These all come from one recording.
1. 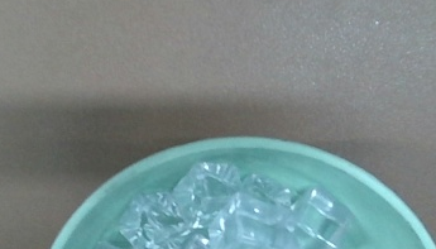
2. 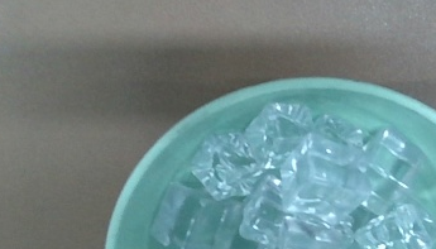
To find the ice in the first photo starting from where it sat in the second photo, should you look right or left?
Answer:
left
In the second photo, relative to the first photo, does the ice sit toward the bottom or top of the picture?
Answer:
top
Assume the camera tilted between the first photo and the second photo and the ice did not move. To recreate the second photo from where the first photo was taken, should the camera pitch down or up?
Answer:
down
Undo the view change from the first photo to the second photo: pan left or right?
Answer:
right
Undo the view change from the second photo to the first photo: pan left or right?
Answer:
left
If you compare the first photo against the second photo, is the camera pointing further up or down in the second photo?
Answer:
down
